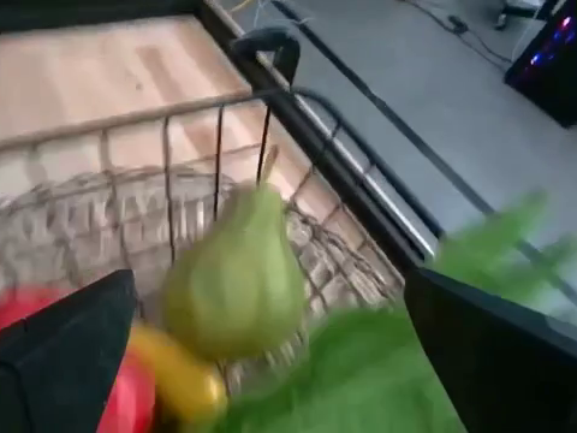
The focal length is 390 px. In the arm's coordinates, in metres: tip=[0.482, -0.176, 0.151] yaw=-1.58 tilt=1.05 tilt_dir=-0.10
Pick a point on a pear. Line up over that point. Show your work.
Pear: at (235, 283)
Going straight down, the gripper lands at: (227, 389)
Error right in the picture ≈ -0.003 m
Error up in the picture ≈ 0.036 m
Picture right, in the arm's axes = (cos(yaw), sin(yaw)) = (cos(-1.58), sin(-1.58)) = (-0.009, -1.000)
Picture up, in the arm's axes = (-sin(yaw), cos(yaw)) = (1.000, -0.009)
Move = error right × picture right + error up × picture up = -0.003 × (-0.009, -1.000) + 0.036 × (1.000, -0.009) = (0.036, 0.003) m
New position = tip + move = (0.482, -0.176) + (0.036, 0.003) = (0.518, -0.173) m
Distance to move = √(0.036² + 0.003²) = 0.036 m
Already lined up (within 0.02 m)? 0.036 ≥ 0.02, so no
